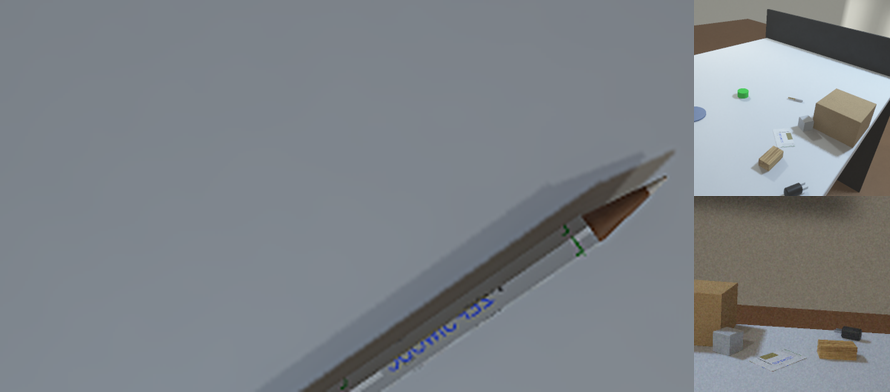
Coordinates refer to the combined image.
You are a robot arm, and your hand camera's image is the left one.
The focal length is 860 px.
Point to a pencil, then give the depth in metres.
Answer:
[382,372], 0.180 metres

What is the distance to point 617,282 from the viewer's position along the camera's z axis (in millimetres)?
179

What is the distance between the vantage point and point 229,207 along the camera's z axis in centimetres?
18.2

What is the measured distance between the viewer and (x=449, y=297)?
0.599 ft

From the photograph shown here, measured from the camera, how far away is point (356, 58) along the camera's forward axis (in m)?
0.173

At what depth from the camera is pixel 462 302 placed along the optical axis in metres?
0.177

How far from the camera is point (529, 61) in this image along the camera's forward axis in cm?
17.0
